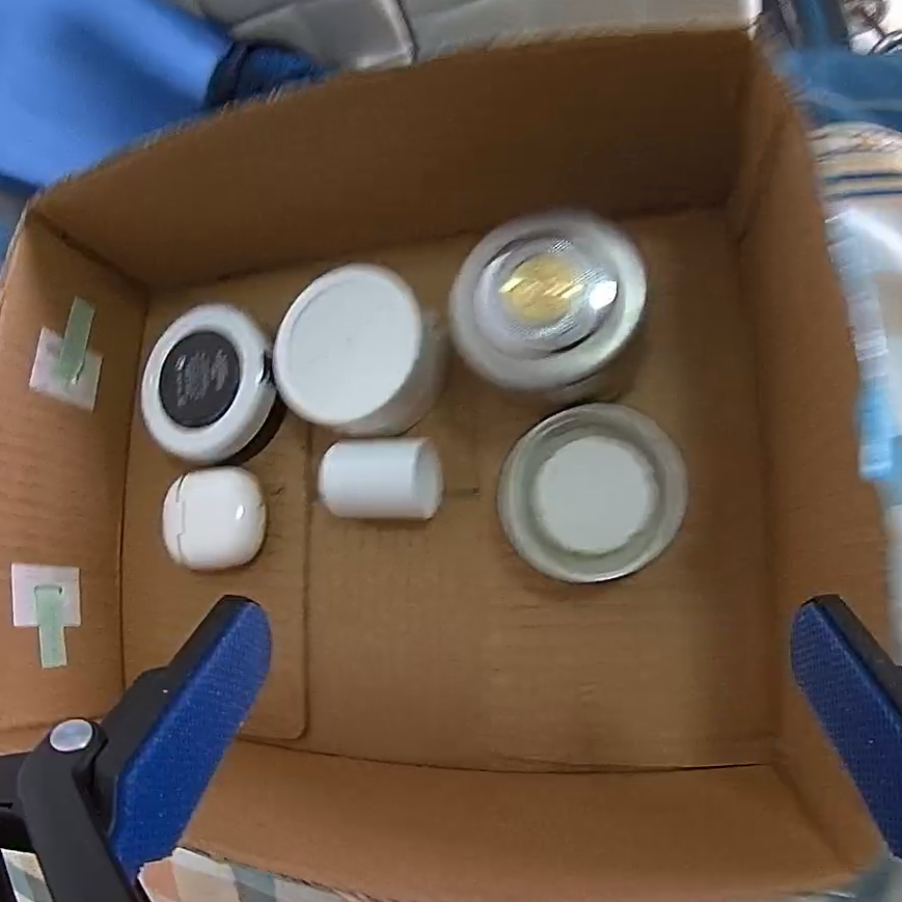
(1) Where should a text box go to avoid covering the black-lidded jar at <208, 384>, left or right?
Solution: right
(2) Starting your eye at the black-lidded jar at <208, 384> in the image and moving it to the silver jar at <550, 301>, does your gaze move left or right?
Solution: right
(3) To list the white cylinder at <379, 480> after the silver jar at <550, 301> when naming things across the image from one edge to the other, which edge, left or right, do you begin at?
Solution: right
